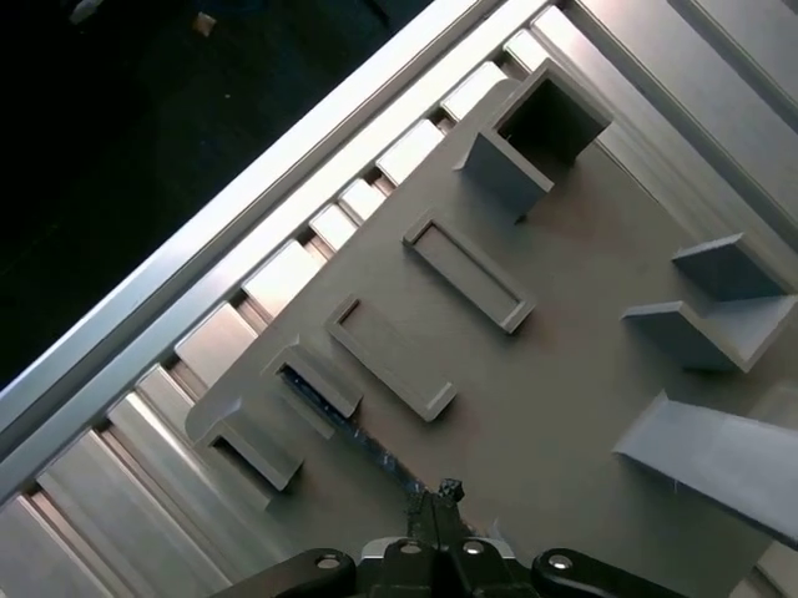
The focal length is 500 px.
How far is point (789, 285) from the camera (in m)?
0.172
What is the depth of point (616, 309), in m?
0.208
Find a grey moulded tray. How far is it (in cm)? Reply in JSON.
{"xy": [442, 246], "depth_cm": 19.9}
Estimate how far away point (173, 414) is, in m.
0.209
